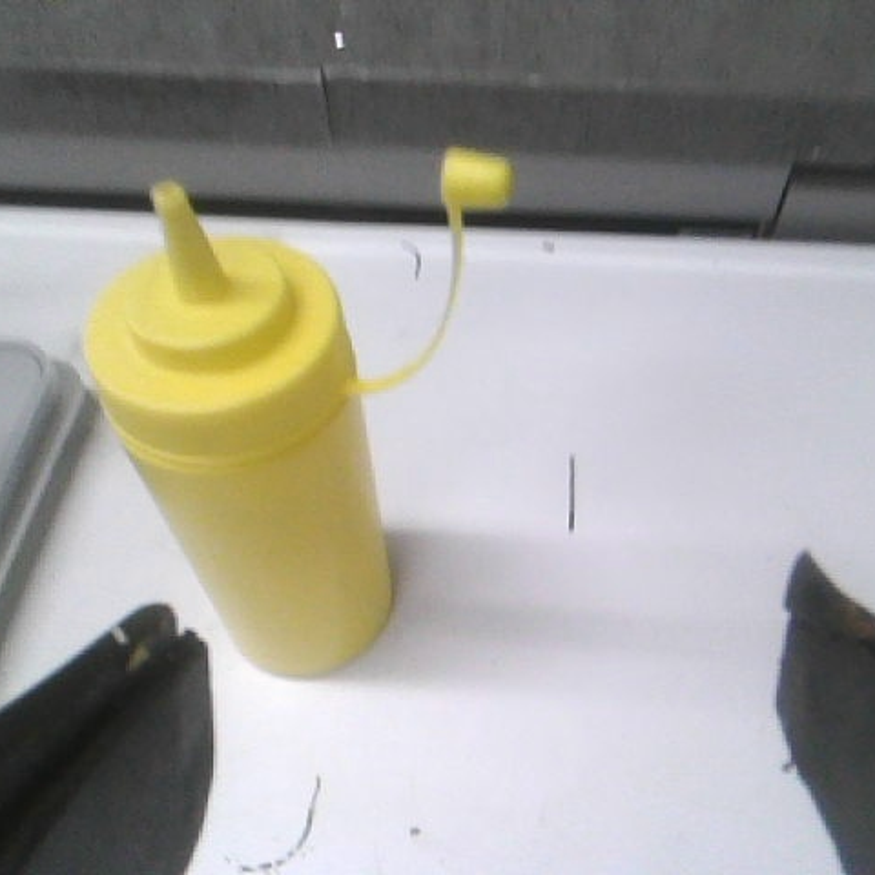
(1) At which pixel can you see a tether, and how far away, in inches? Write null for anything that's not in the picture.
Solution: 476,179, 6.5 inches
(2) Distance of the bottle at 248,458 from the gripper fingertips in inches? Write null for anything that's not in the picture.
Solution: 4.4
